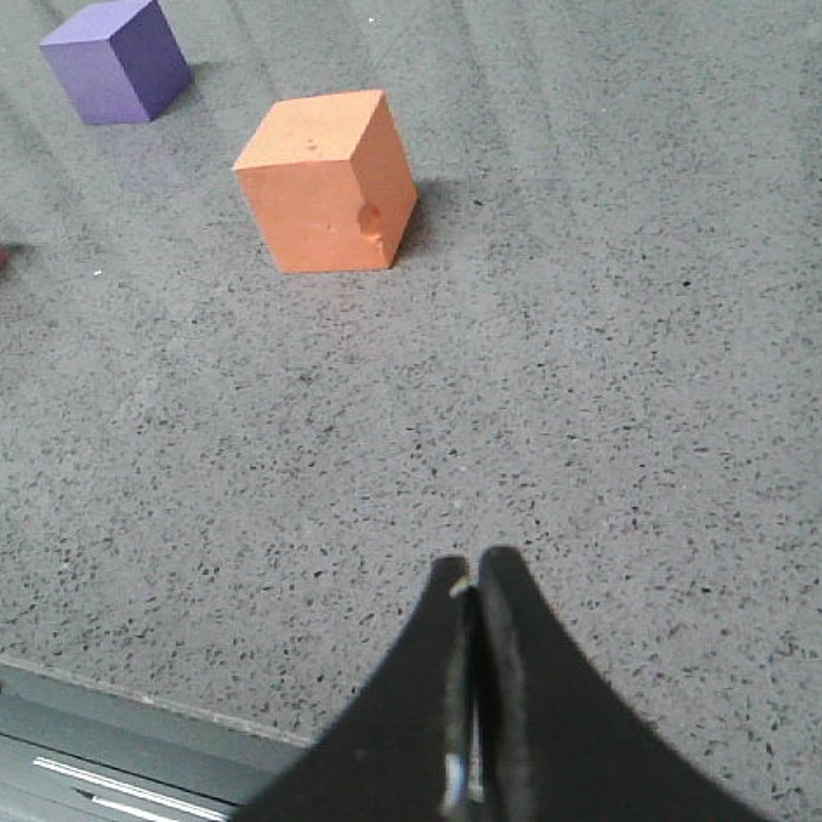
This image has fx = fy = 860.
What's the actual width across the orange cube at 323,169? (Unit: millimeters) Tell me briefly.
Answer:
Somewhere near 83 millimetres.
Camera distance of the orange cube at 323,169? (Unit: millimeters) Answer in a sentence.
Answer:
That's 382 millimetres.
From the purple cube at 117,60, how far is the orange cube at 323,169? (Unit: millimeters) Answer in a sentence.
Answer:
I get 271 millimetres.
